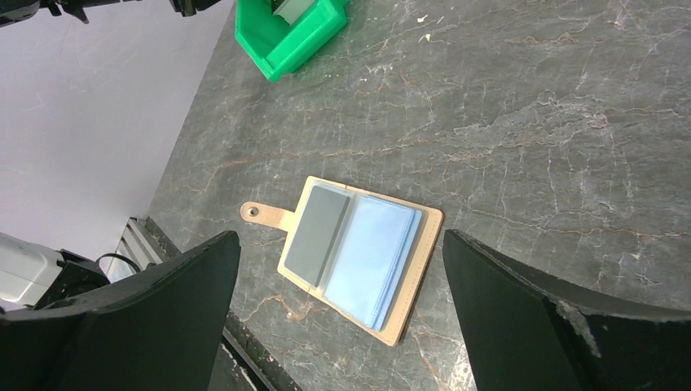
> Give the sideways direction in the photo in which the light blue pockets at (371, 252) must be moved to align with the gripper.
Left.
> Along the horizontal axis, does the gripper sit right of the dark grey credit card at (316, 234)?
Yes.
> Does a forward move of 5 cm take the gripper's fingertips past the dark grey credit card at (316, 234)?
No.
